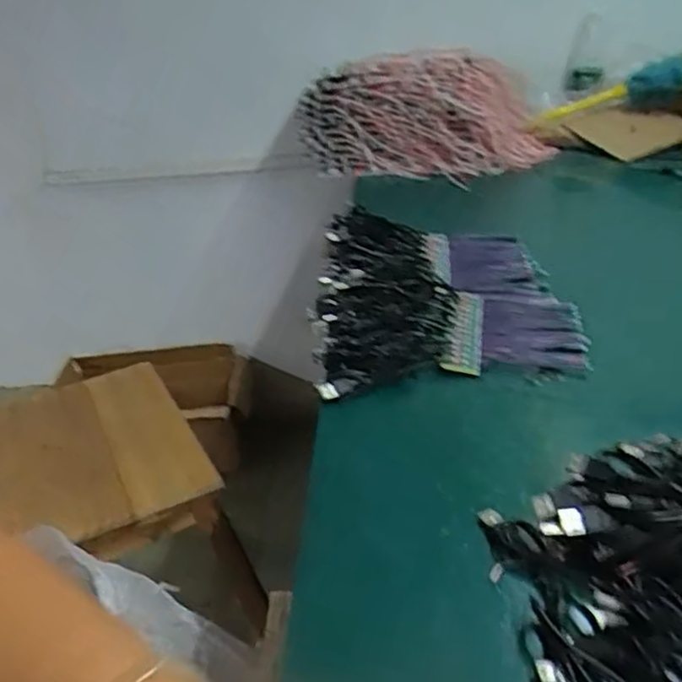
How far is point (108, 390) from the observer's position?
1.005 metres

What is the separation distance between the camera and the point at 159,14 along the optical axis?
1.210m

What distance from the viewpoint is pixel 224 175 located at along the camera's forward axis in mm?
1396

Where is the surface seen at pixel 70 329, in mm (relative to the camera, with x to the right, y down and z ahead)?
(-719, -30, 1772)

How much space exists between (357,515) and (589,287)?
3.403ft

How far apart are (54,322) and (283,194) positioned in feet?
2.665

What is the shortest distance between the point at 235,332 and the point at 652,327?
0.974 meters

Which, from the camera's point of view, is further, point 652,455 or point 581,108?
point 581,108

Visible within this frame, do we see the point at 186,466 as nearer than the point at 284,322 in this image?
Yes

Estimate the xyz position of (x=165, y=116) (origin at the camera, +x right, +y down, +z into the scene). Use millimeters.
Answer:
(-354, -455, 1349)

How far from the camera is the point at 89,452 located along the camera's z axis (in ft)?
2.919

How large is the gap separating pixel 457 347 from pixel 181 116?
933 mm

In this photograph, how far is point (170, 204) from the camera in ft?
5.009

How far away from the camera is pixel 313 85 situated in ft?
3.761

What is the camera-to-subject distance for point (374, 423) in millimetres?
547

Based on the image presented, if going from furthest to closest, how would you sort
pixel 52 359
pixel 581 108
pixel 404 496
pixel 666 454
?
pixel 52 359 > pixel 581 108 > pixel 404 496 > pixel 666 454

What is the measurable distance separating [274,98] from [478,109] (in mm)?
350

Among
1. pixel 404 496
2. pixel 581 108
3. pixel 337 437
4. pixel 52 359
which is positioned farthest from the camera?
pixel 52 359

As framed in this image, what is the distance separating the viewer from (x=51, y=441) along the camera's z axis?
92.6cm

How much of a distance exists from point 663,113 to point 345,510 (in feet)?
3.133

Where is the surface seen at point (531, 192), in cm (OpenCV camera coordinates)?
(34.0, -26.6, 119.0)

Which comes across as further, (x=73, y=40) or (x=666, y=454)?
(x=73, y=40)

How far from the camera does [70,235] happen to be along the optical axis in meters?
1.663
